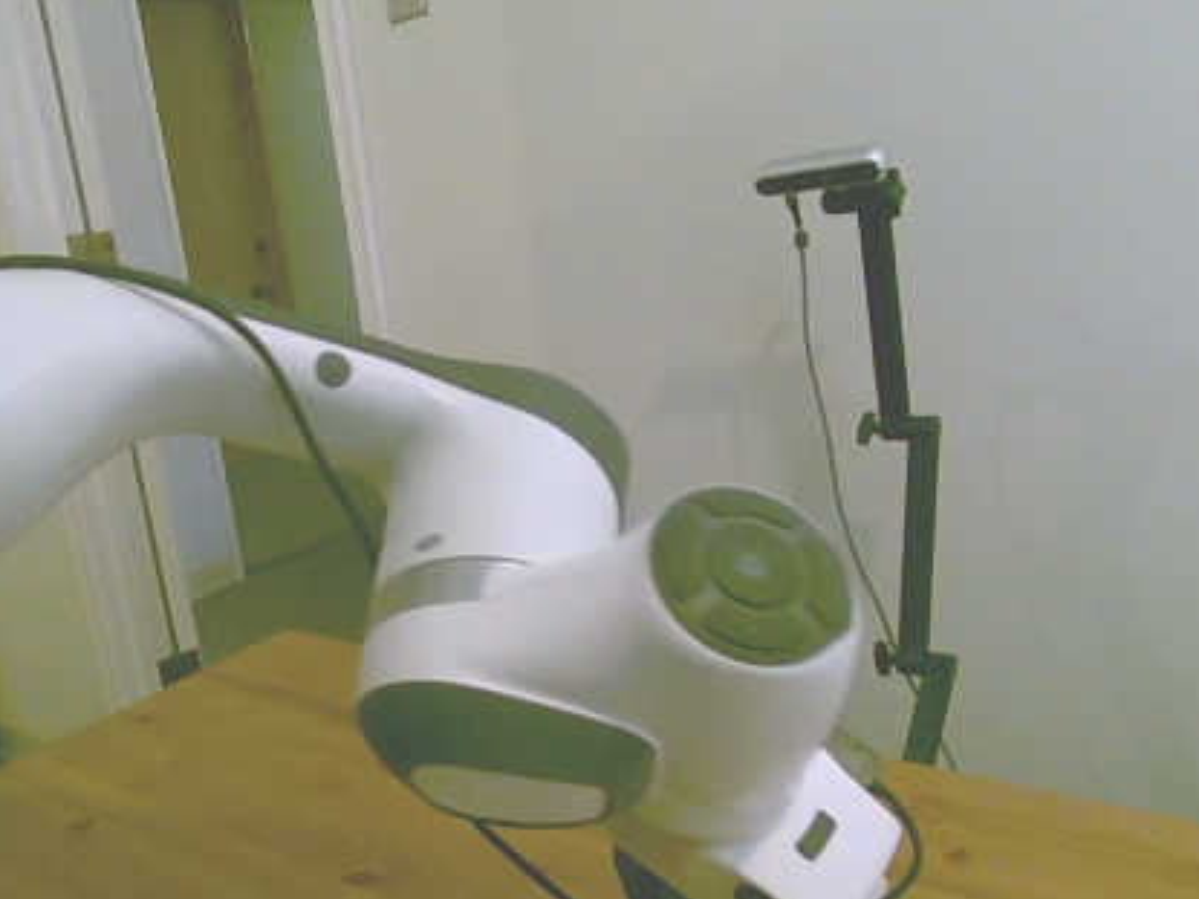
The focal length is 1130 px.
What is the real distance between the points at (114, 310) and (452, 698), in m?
0.17
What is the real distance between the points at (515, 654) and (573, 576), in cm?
3.3
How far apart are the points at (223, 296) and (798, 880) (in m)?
0.32
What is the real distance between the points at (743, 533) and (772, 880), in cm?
16.3
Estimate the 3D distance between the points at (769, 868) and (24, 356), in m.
0.34
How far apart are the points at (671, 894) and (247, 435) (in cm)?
32.3
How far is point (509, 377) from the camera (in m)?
0.46
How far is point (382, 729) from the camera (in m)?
0.40
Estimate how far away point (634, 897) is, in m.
0.62
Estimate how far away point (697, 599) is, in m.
0.35
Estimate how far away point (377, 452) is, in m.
0.46
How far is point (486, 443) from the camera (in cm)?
43.8
